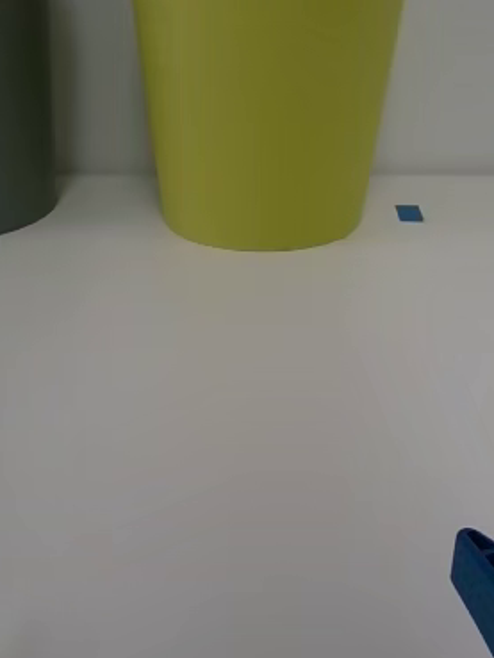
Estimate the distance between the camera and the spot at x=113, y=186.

24.8 inches

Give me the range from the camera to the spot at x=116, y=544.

10.2 inches

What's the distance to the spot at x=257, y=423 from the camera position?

12.9 inches

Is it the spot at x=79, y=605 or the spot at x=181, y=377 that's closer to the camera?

the spot at x=79, y=605

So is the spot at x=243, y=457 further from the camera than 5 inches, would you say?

yes

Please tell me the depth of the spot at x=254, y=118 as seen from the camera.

17.7 inches

